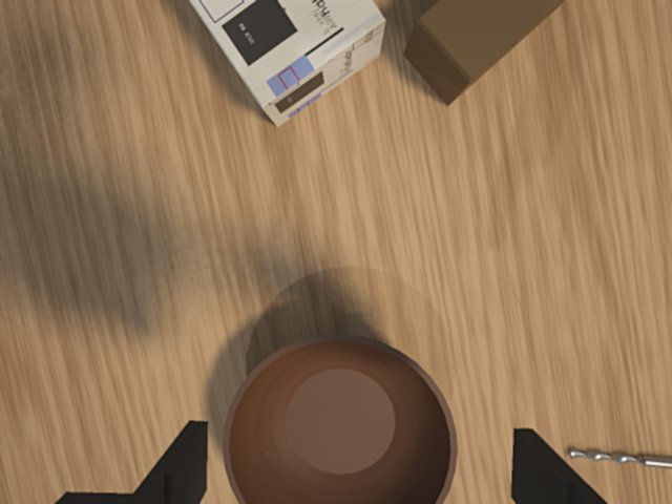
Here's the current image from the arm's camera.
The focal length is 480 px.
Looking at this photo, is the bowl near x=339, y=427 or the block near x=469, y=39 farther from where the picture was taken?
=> the bowl
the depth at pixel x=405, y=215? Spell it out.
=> two hundred thirty-seven millimetres
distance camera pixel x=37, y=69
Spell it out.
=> two hundred thirty-seven millimetres
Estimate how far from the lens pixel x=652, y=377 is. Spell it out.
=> two hundred forty millimetres
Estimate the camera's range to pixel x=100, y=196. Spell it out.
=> two hundred forty-one millimetres
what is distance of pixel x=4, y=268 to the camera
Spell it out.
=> two hundred forty-six millimetres
